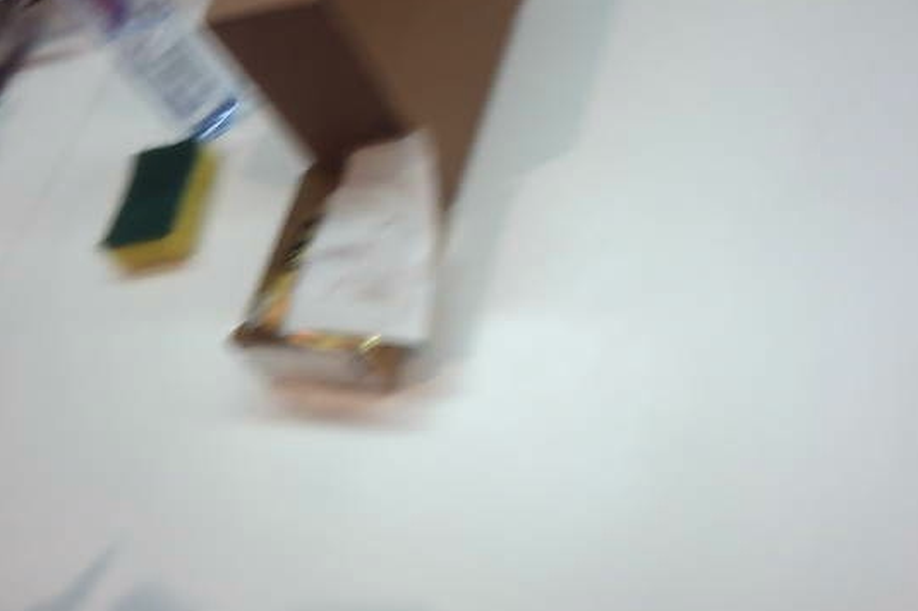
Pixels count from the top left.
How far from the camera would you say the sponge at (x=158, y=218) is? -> 626 millimeters
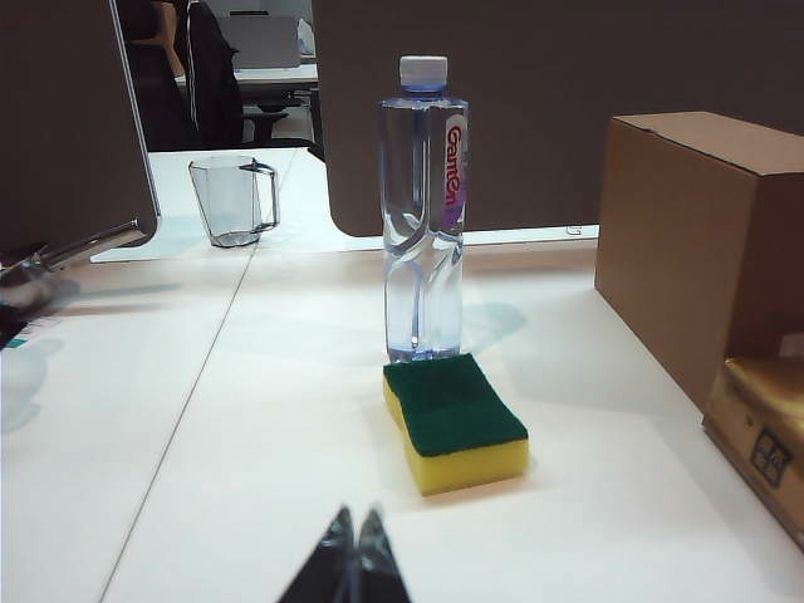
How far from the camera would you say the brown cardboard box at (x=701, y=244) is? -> 389 millimeters
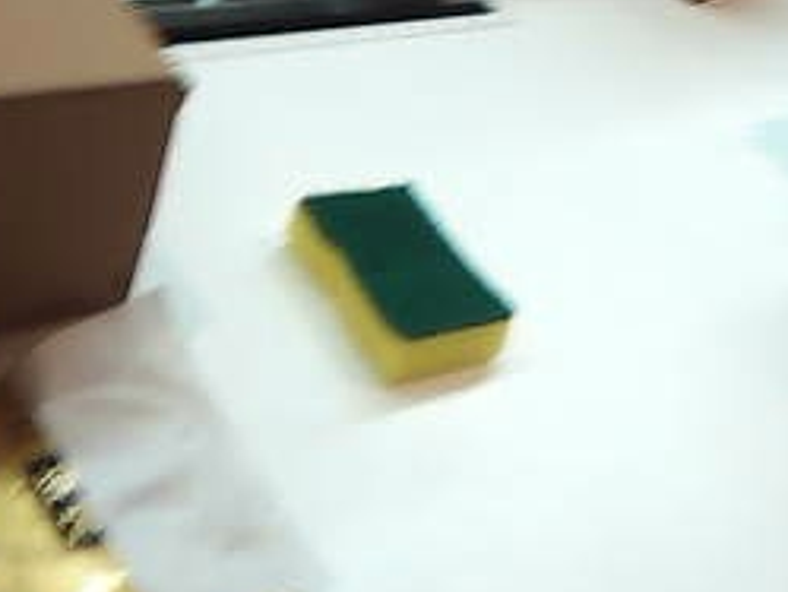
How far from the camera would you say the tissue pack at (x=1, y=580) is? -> 441 millimeters
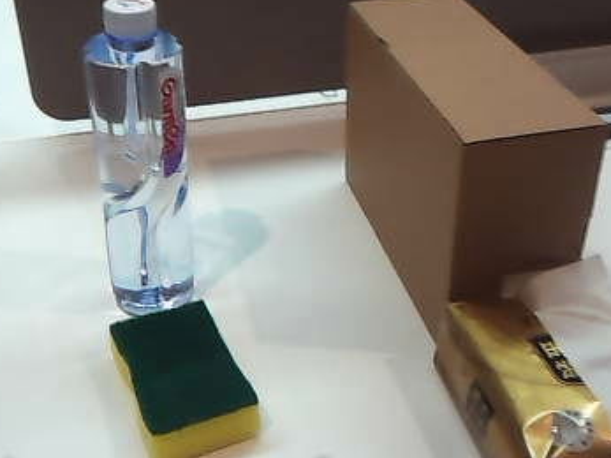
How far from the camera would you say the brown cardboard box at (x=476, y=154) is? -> 468 millimeters
